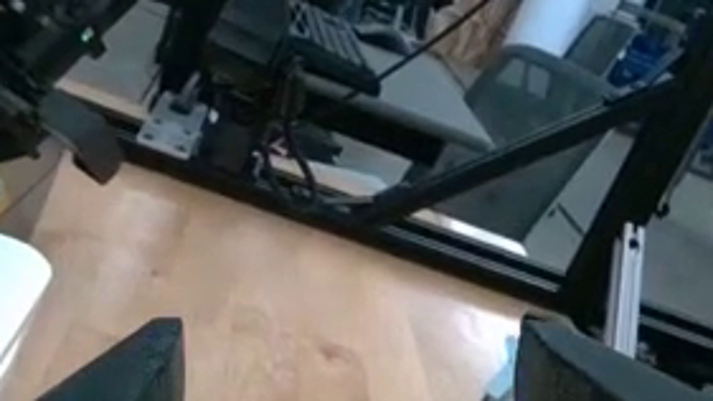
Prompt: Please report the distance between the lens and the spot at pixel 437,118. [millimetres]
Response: 1097 millimetres

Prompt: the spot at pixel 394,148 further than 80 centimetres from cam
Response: yes

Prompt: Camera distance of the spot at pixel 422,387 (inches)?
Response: 21.9 inches

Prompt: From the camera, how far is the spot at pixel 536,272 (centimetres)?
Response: 82.2 centimetres

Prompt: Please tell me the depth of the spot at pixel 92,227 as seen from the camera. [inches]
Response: 22.5 inches

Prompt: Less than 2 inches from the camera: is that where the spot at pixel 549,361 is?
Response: no

